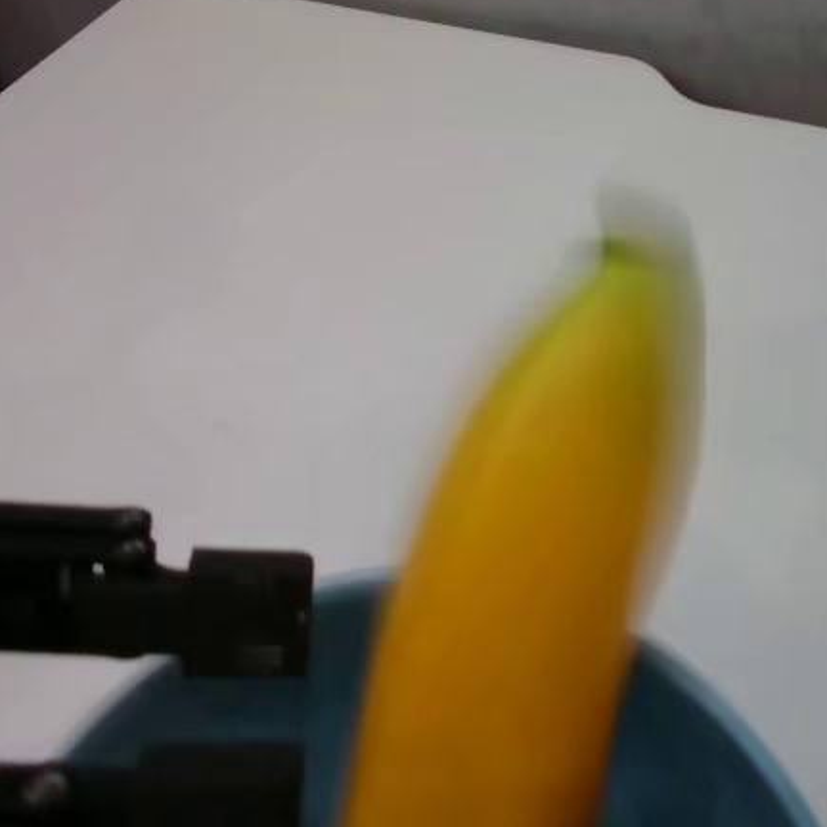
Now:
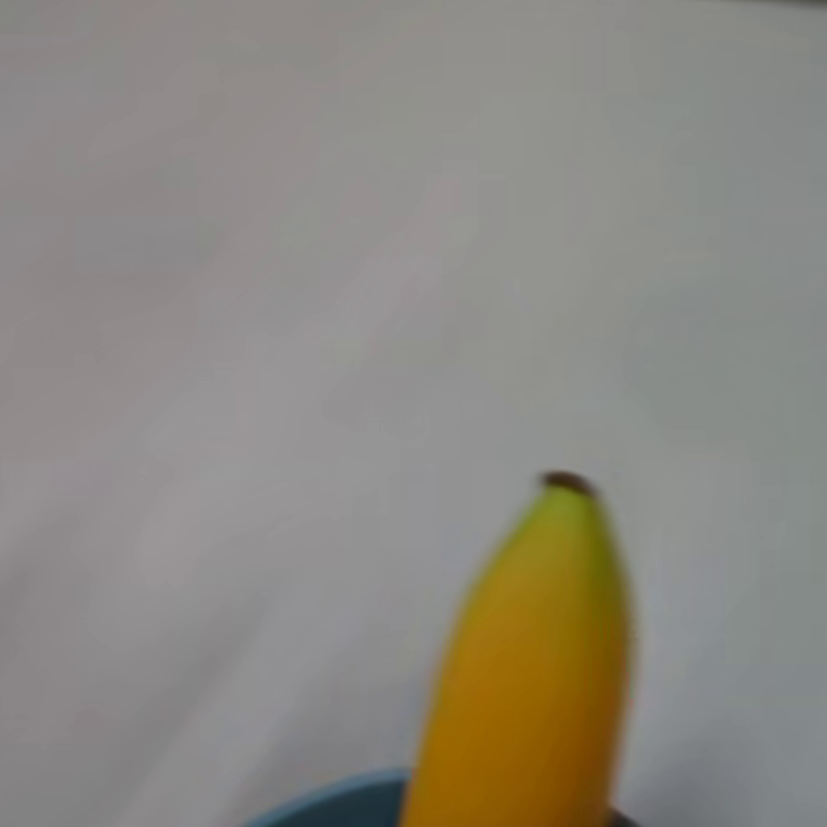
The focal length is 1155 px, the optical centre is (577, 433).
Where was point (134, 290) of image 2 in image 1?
[323, 425]
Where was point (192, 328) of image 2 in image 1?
[378, 469]
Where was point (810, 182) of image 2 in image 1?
out of view
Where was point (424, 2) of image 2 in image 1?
[608, 135]
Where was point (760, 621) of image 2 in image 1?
out of view
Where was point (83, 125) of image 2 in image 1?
[272, 248]
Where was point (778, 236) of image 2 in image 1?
out of view
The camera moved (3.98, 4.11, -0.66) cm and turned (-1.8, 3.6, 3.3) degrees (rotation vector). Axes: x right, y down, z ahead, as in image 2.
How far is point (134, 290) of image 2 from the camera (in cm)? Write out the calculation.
Same point in image 1: (323, 425)
Lens distortion: small
Without the rotation = (323, 425) rotated by (1.8, -3.6, -3.3) degrees = (245, 405)
Parallax in y = 405 - 290 = 115 px
Pixels from centre = 405 - 433 = -28 px
Depth = (focal length * move down - pixels from centre * move ahead) / parallax = (1155 * 4.11 - (-28) * (-0.66)) / 115 = (4747.05 - 18.48) / 115 = 4728.57 / 115 = 41.1 cm
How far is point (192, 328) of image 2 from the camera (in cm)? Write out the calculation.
Same point in image 1: (378, 469)
Lens distortion: small
Without the rotation = (378, 469) rotated by (1.8, -3.6, -3.3) degrees = (304, 447)
Parallax in y = 447 - 328 = 119 px
Pixels from centre = 447 - 433 = 14 px
Depth = (focal length * move down - pixels from centre * move ahead) / parallax = (1155 * 4.11 - 14 * (-0.66)) / 119 = (4747.05 - (-9.24)) / 119 = 4756.29 / 119 = 40.0 cm
